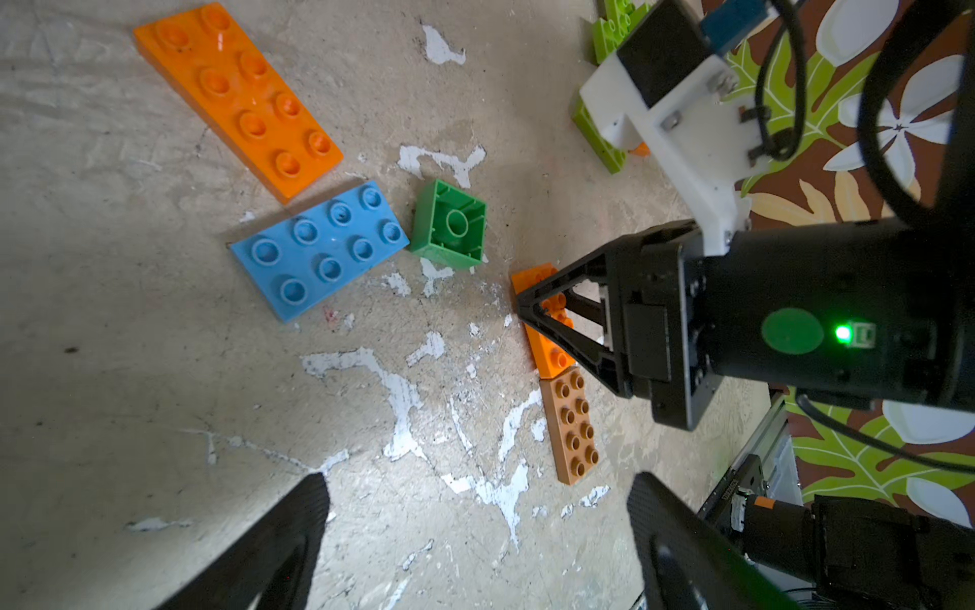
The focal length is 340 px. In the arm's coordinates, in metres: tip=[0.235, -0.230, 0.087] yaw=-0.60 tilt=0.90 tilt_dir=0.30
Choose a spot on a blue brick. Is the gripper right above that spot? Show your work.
Blue brick: at (321, 247)
Spot straight below the gripper: (377, 446)
Offset right in the picture ≈ -0.034 m
Offset up in the picture ≈ 0.078 m
Picture right, in the arm's axes = (cos(yaw), sin(yaw)) = (cos(-0.60), sin(-0.60)) = (0.825, -0.565)
Picture up, in the arm's axes = (-sin(yaw), cos(yaw)) = (0.565, 0.825)
Move = offset right × picture right + offset up × picture up = -0.034 × (0.825, -0.565) + 0.078 × (0.565, 0.825) = (0.016, 0.084) m
New position = tip + move = (0.235, -0.230) + (0.016, 0.084) = (0.251, -0.146) m
Length of the move = √(0.016² + 0.084²) = 0.086 m
Lined up (within 0.02 m)? 0.086 ≥ 0.02, so no
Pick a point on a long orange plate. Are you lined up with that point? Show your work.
Long orange plate: at (237, 95)
Spot straight below the gripper: (377, 446)
Offset right in the picture ≈ -0.066 m
Offset up in the picture ≈ 0.125 m
Picture right, in the arm's axes = (cos(yaw), sin(yaw)) = (cos(-0.60), sin(-0.60)) = (0.825, -0.565)
Picture up, in the arm's axes = (-sin(yaw), cos(yaw)) = (0.565, 0.825)
Move = offset right × picture right + offset up × picture up = -0.066 × (0.825, -0.565) + 0.125 × (0.565, 0.825) = (0.016, 0.140) m
New position = tip + move = (0.235, -0.230) + (0.016, 0.140) = (0.251, -0.090) m
Length of the move = √(0.016² + 0.140²) = 0.141 m
Lined up (within 0.02 m)? 0.141 ≥ 0.02, so no
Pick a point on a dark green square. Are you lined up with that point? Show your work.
Dark green square: at (450, 224)
Spot straight below the gripper: (377, 446)
Offset right in the picture ≈ 0.025 m
Offset up in the picture ≈ 0.100 m
Picture right, in the arm's axes = (cos(yaw), sin(yaw)) = (cos(-0.60), sin(-0.60)) = (0.825, -0.565)
Picture up, in the arm's axes = (-sin(yaw), cos(yaw)) = (0.565, 0.825)
Move = offset right × picture right + offset up × picture up = 0.025 × (0.825, -0.565) + 0.100 × (0.565, 0.825) = (0.077, 0.068) m
New position = tip + move = (0.235, -0.230) + (0.077, 0.068) = (0.312, -0.162) m
Length of the move = √(0.077² + 0.068²) = 0.103 m
Lined up (within 0.02 m)? 0.103 ≥ 0.02, so no
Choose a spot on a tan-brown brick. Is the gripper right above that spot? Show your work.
Tan-brown brick: at (575, 428)
Spot straight below the gripper: (377, 446)
Offset right in the picture ≈ 0.130 m
Offset up in the picture ≈ -0.003 m
Picture right, in the arm's axes = (cos(yaw), sin(yaw)) = (cos(-0.60), sin(-0.60)) = (0.825, -0.565)
Picture up, in the arm's axes = (-sin(yaw), cos(yaw)) = (0.565, 0.825)
Move = offset right × picture right + offset up × picture up = 0.130 × (0.825, -0.565) + (-0.003) × (0.565, 0.825) = (0.106, -0.076) m
New position = tip + move = (0.235, -0.230) + (0.106, -0.076) = (0.341, -0.306) m
Length of the move = √(0.106² + (-0.076)²) = 0.130 m
Lined up (within 0.02 m)? 0.130 ≥ 0.02, so no
